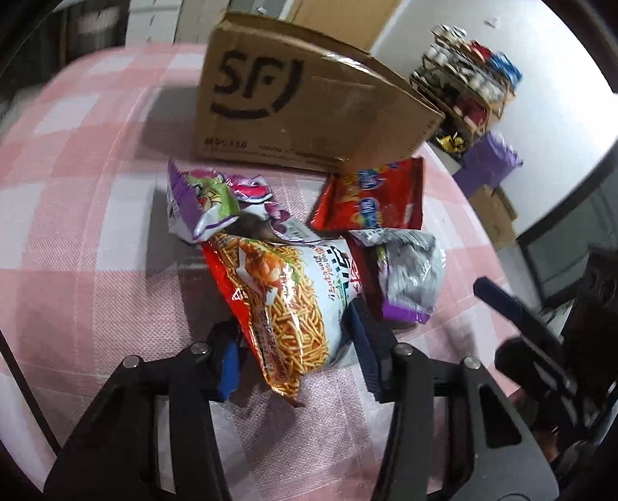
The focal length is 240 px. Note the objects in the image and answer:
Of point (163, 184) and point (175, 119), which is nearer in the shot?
point (163, 184)

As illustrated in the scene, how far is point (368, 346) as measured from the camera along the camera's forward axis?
8.3 centimetres

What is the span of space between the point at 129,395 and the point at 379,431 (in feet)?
0.47

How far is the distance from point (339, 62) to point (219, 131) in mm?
93

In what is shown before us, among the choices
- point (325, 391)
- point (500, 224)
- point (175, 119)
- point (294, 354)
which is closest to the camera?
point (294, 354)

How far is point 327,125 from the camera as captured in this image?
15.7 centimetres

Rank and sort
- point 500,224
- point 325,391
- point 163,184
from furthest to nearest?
point 500,224
point 163,184
point 325,391

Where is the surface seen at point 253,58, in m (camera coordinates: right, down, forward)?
(-0.029, -0.105, 0.098)

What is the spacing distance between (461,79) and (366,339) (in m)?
2.34

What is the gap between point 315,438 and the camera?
10.6cm

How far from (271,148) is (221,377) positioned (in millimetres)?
159

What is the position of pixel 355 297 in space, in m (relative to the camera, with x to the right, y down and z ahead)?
(0.023, 0.023, 0.114)

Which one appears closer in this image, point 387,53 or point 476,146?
point 476,146

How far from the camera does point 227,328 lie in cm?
9.0

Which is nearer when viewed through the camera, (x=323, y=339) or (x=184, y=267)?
(x=323, y=339)

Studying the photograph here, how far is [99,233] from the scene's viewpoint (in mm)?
116

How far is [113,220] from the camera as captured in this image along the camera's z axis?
12.4 cm

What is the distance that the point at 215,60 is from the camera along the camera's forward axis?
92mm

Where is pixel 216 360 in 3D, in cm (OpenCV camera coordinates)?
(-3.2, 3.8, 7.2)

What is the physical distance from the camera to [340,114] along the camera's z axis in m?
0.15

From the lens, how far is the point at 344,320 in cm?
10.7

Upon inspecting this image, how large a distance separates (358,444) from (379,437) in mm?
16

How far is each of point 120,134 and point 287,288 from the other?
0.23 metres
